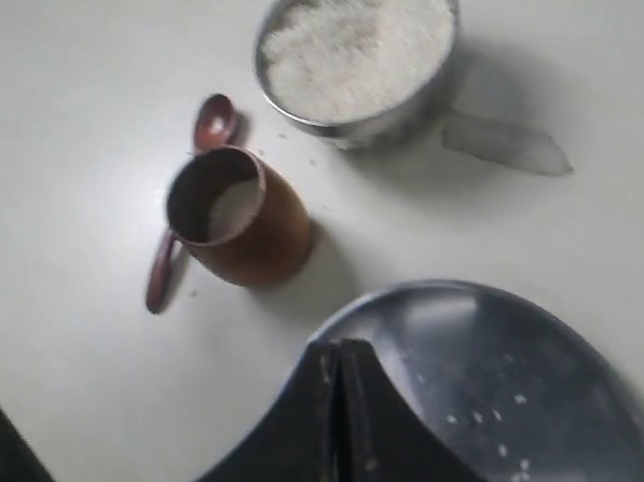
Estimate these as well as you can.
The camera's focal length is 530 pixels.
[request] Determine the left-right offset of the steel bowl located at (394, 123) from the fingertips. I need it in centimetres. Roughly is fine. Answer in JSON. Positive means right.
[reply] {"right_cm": 3}
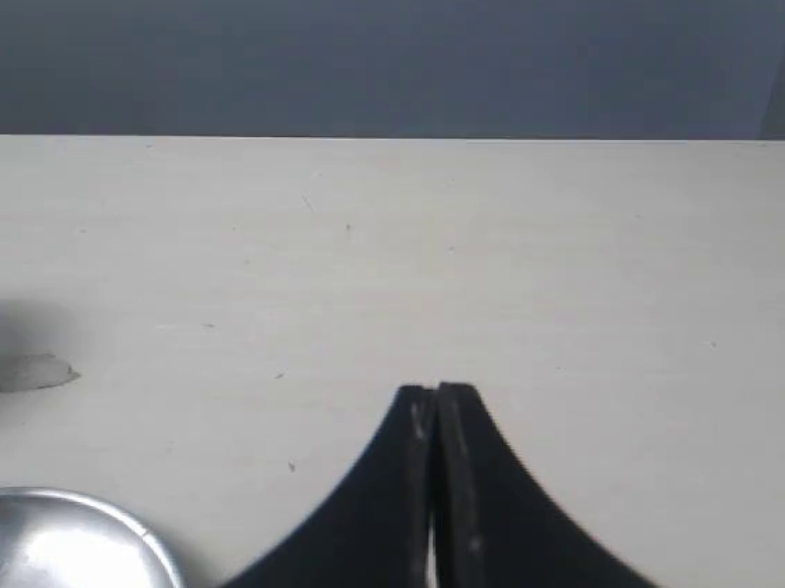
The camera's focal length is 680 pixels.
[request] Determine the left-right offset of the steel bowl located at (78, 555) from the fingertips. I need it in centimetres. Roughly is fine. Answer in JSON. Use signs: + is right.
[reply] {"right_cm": -15}
